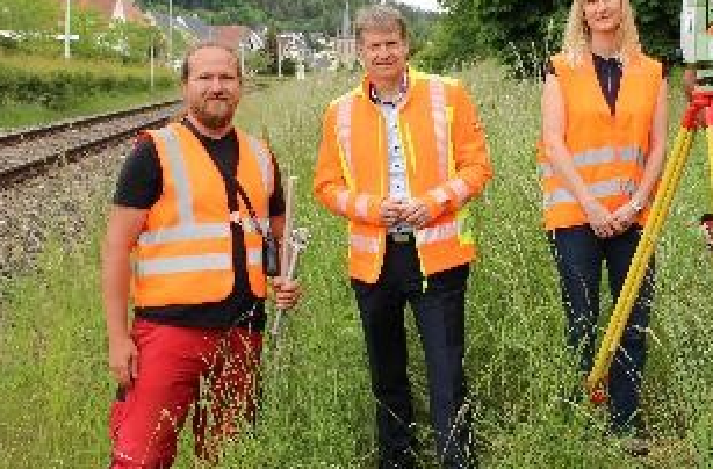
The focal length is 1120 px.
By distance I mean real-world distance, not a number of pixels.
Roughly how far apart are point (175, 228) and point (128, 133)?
20017mm

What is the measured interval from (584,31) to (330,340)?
1.68 meters

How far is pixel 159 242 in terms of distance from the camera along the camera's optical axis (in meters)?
3.52

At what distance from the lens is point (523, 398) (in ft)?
13.1

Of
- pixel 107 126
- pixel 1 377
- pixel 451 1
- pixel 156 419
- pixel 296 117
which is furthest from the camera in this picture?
pixel 451 1

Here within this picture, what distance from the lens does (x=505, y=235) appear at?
520cm

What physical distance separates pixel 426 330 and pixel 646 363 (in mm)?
977

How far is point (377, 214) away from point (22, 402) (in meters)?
2.28

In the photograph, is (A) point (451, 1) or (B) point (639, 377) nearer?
(B) point (639, 377)

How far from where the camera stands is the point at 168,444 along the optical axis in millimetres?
3557

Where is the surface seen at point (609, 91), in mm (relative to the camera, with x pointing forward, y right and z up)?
(3941, 909, 512)

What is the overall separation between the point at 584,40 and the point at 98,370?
9.00 feet

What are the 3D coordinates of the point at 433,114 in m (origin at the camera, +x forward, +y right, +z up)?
(3.78, 0.26, 0.41)

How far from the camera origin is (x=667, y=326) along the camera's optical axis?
288 centimetres

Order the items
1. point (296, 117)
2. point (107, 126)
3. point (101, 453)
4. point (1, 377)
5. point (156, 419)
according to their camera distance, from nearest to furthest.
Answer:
point (156, 419) < point (101, 453) < point (1, 377) < point (296, 117) < point (107, 126)

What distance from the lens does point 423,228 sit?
3708mm

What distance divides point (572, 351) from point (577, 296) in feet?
0.93

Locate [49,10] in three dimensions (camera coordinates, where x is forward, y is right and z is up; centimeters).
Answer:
(5106, -1372, 1010)

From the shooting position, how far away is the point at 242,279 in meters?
3.61

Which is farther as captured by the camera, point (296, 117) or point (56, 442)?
point (296, 117)

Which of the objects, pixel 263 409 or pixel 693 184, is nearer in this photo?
pixel 263 409

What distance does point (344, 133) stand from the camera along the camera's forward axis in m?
3.84

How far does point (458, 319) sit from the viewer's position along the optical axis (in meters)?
3.82
